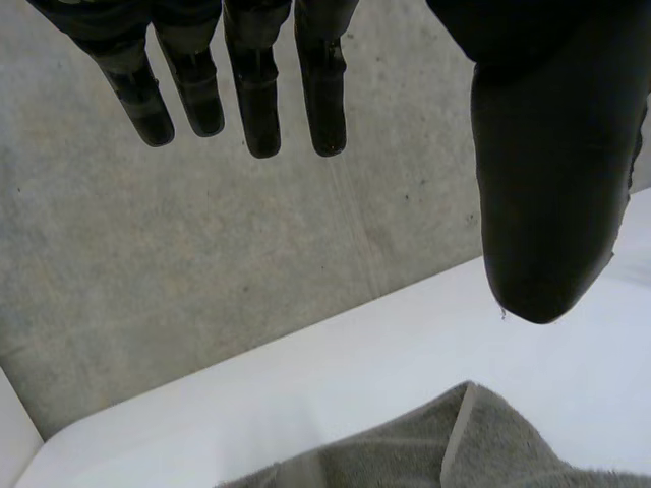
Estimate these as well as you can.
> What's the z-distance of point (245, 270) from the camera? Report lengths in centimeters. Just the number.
64.2
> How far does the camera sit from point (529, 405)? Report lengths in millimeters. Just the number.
373
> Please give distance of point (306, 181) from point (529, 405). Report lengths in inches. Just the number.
17.1
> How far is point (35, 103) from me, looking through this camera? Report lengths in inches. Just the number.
21.0
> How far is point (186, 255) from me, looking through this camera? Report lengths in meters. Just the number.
0.615
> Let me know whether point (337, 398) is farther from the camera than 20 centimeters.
Yes
